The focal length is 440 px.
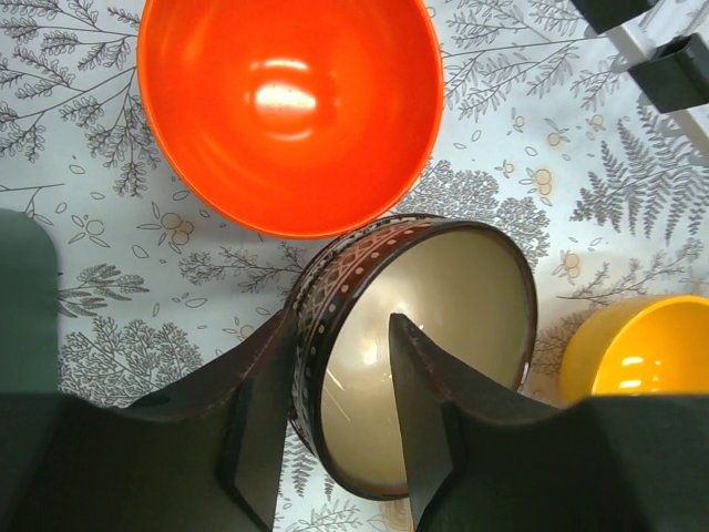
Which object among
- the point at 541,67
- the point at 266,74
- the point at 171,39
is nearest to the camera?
the point at 171,39

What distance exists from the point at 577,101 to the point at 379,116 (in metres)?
0.16

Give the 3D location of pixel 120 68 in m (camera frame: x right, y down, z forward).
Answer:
(-0.110, -0.099, 0.210)

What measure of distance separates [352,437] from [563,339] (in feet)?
0.61

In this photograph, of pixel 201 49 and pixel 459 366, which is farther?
pixel 201 49

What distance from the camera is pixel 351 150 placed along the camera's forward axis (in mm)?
187

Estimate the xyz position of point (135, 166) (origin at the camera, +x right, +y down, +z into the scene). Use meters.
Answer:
(-0.106, -0.052, 0.218)

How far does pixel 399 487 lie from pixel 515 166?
194mm

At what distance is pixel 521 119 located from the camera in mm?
261

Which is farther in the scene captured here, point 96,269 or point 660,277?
point 660,277

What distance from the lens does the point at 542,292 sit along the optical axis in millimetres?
282

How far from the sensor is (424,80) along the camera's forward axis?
0.17 metres

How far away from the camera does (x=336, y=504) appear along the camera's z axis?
271 millimetres

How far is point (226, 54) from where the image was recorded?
0.541 ft

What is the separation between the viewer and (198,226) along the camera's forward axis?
0.23 metres

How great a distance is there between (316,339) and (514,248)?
0.09m

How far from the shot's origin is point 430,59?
0.558 feet

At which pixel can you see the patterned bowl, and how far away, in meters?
(465,305), 0.196 meters
